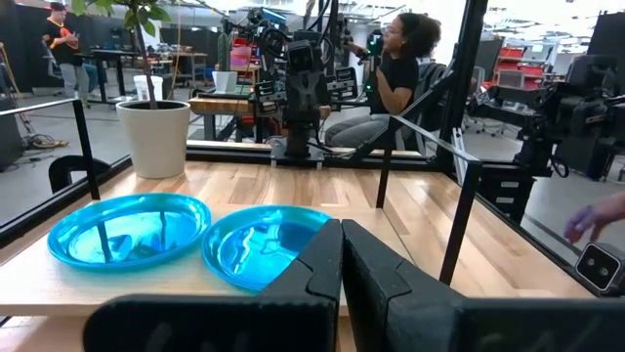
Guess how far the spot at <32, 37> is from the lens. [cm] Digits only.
432.6
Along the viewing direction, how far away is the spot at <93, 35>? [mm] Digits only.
4419
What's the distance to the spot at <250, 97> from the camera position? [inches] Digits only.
70.9
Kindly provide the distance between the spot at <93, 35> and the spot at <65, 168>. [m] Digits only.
5.083
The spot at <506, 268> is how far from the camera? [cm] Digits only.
42.8
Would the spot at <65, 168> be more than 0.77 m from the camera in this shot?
no
